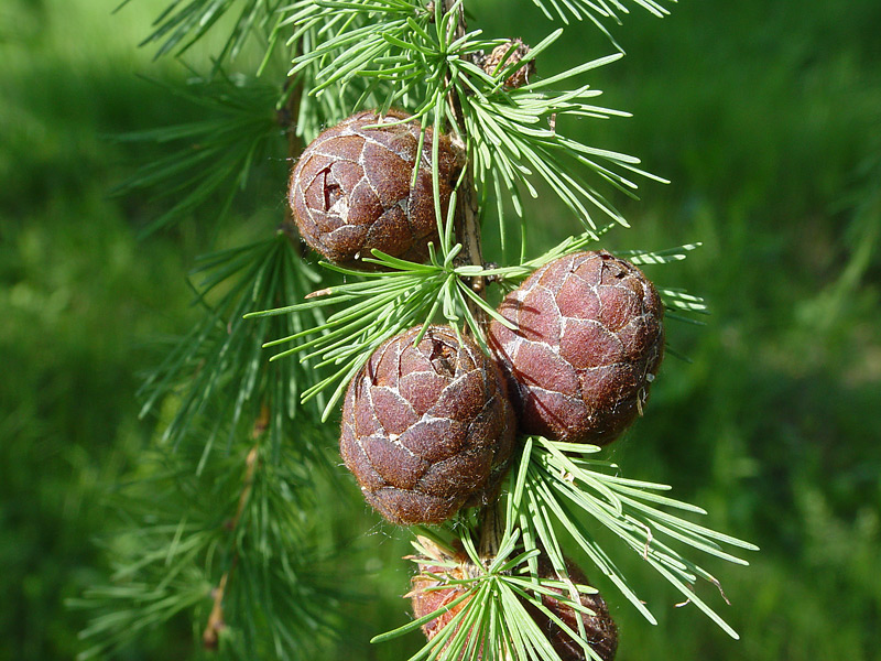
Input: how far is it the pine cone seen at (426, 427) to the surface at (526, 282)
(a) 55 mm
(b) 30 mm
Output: b
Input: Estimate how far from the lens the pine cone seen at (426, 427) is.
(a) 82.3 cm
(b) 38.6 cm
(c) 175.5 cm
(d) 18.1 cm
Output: d
